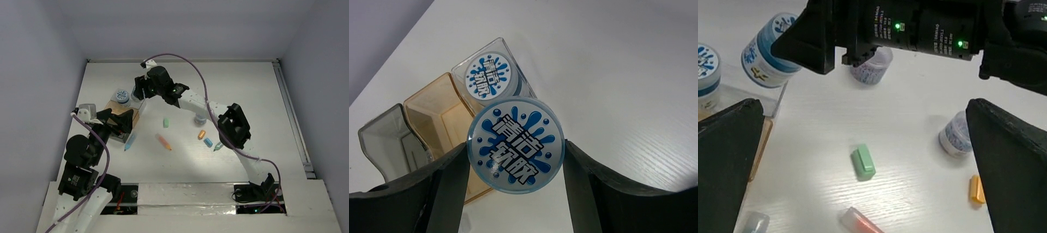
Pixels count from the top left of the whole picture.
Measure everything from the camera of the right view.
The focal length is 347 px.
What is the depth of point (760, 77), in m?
0.405
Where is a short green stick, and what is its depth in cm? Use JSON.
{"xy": [863, 161], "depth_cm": 46.7}
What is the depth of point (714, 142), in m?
0.107
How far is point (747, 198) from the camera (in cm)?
40.1
